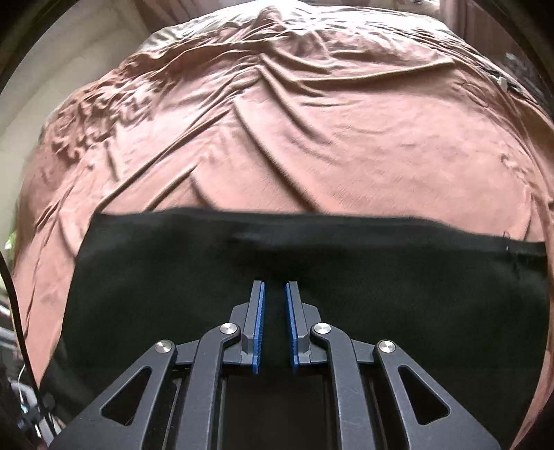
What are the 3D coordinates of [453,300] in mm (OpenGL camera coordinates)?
(109, -38, -95)

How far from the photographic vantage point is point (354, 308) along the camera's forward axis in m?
0.112

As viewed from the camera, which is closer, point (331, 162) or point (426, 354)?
point (426, 354)

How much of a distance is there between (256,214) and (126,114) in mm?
471

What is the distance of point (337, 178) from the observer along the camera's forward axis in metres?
0.168

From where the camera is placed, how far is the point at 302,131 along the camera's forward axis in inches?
8.05

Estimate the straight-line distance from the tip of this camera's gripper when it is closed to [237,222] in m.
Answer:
0.061

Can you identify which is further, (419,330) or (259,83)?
(259,83)

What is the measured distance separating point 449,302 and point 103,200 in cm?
38.3

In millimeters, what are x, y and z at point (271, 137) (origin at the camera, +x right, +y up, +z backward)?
(-4, 102, -206)

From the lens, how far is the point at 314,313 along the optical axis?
9.5 cm

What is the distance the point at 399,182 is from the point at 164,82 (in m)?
0.504

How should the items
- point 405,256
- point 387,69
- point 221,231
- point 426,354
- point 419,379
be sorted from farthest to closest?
point 387,69 > point 221,231 > point 405,256 > point 426,354 > point 419,379

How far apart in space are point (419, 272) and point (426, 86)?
0.961 ft

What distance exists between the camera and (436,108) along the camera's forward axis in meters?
0.189

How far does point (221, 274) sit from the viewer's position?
0.462 feet

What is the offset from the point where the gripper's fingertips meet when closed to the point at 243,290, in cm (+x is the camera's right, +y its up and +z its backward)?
(-2.1, 0.4, -0.2)

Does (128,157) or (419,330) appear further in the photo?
(128,157)

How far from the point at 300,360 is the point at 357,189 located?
0.439 feet

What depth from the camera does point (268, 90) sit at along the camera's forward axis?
0.252 meters

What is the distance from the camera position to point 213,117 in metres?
0.247

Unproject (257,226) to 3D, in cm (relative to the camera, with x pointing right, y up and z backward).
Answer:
(-1.2, 0.8, -14.7)

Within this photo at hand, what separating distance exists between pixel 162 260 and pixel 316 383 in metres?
0.140

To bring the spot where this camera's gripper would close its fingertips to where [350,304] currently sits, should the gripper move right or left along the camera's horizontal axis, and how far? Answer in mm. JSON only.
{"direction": "right", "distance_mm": 41}

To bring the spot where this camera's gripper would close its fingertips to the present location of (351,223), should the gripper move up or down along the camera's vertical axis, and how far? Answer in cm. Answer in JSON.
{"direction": "up", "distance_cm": 4.6}

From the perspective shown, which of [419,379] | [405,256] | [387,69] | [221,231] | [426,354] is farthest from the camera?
[387,69]

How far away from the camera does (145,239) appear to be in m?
0.166
